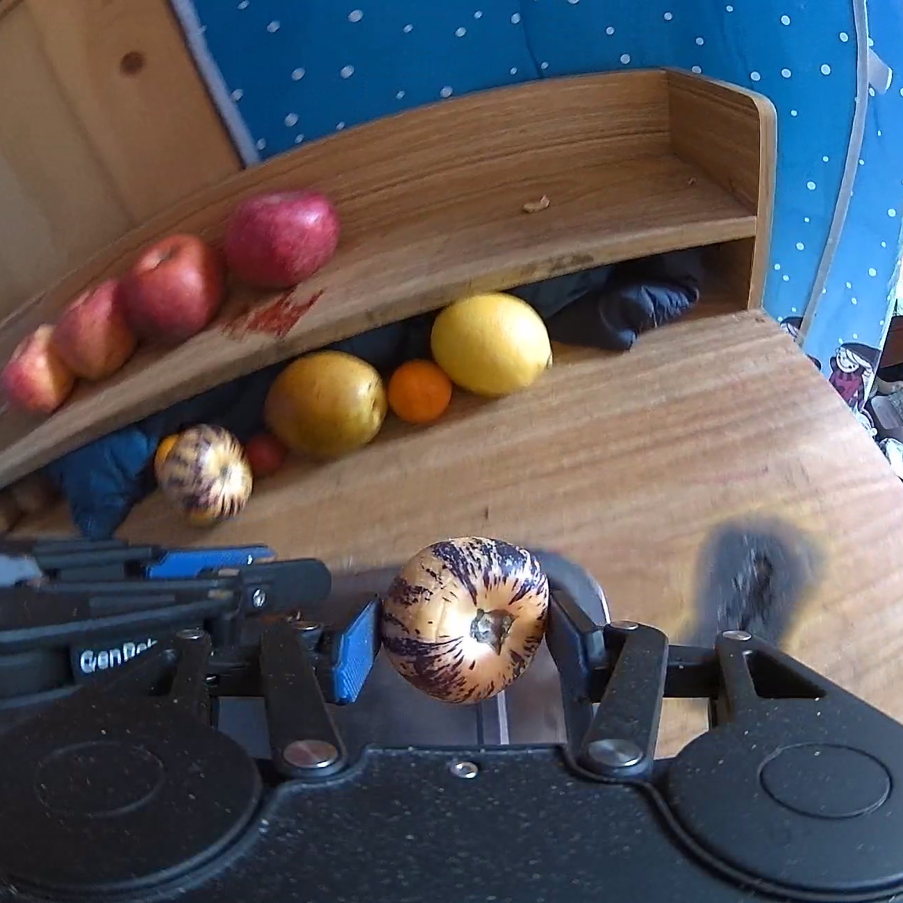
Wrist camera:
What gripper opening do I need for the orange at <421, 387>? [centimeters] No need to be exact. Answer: 3 centimeters
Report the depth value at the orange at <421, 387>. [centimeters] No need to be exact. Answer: 27 centimeters
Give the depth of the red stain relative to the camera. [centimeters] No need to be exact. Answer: 27 centimeters
